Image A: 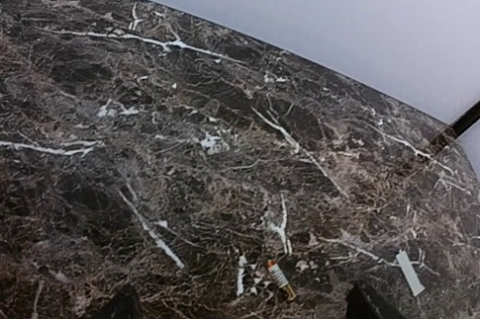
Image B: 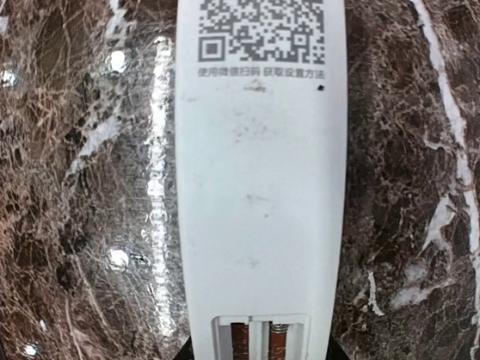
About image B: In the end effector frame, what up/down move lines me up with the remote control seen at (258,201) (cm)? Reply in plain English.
Relative to where the jaws point in the wrist view, the remote control seen at (258,201) is 5.9 cm up.

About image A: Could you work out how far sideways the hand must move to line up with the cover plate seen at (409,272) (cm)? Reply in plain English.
The horizontal offset in the image from the tool tip to the cover plate seen at (409,272) is 21.9 cm to the right.

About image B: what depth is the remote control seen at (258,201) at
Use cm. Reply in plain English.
In camera coordinates, the remote control seen at (258,201) has a depth of 6.1 cm.

